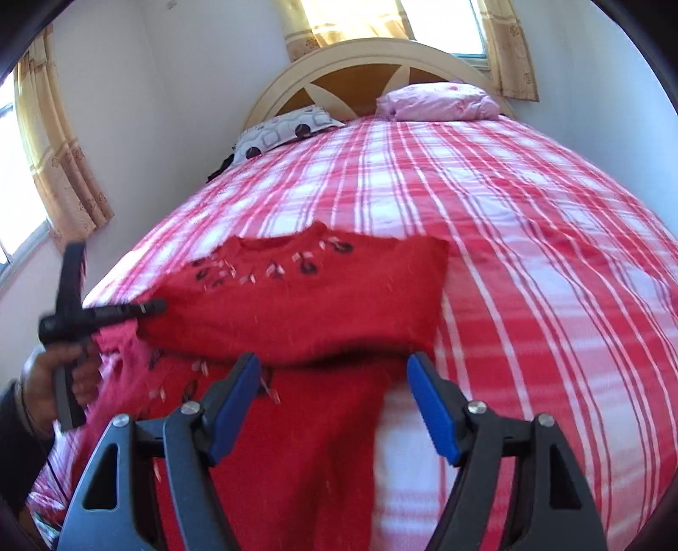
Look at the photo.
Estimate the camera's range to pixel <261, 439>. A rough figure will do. 15 cm
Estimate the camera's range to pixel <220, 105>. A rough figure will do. 137 cm
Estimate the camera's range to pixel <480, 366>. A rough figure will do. 15 cm
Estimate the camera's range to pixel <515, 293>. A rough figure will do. 19 cm
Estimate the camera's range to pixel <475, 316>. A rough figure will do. 19 cm
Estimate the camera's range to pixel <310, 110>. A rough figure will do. 109 cm
